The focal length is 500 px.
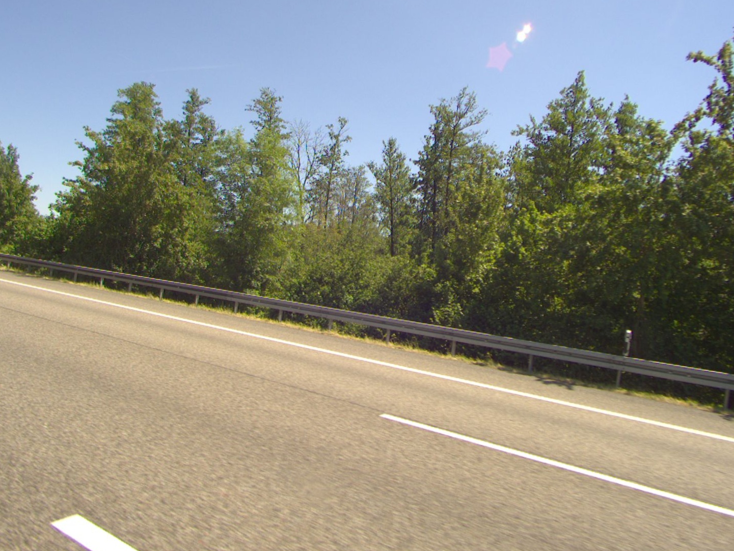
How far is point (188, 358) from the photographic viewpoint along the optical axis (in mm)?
7961

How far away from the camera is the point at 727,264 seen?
46.1ft

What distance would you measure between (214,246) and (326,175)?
31191 millimetres

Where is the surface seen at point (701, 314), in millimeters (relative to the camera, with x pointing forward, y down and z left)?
(13092, 957, -8556)

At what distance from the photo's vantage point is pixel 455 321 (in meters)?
15.7

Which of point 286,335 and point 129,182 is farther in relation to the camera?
point 129,182

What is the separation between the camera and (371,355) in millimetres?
11531

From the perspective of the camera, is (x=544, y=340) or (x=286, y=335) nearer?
(x=286, y=335)

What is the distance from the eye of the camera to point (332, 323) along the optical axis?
60.5 ft

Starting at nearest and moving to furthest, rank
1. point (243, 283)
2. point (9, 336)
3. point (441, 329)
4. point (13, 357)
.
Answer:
point (13, 357) < point (9, 336) < point (441, 329) < point (243, 283)

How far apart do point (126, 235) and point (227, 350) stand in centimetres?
1740

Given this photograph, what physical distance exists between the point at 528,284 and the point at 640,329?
140 inches

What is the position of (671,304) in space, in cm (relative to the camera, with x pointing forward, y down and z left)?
(1329, 73, -793)

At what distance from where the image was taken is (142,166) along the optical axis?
23.3 metres

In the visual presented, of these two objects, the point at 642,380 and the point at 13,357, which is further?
the point at 642,380

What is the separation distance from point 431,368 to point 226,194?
15.2 m

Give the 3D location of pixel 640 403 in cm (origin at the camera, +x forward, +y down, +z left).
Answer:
(976, 237, -525)

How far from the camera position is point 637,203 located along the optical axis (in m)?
13.0

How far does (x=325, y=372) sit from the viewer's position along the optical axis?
8.43 meters

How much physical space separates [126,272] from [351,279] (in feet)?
36.6

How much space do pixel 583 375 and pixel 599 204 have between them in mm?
4405

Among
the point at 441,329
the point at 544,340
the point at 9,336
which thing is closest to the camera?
the point at 9,336

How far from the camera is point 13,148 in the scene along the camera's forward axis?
33.1 metres
